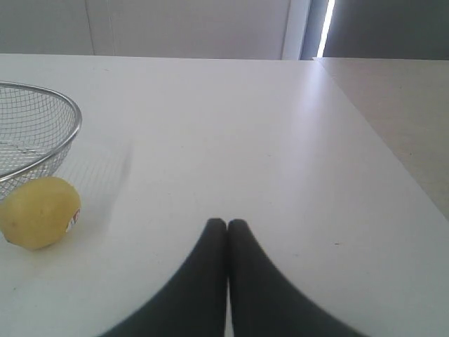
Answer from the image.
The small sticker @ <74, 220> lies roughly 25.0 cm from the fingertips.
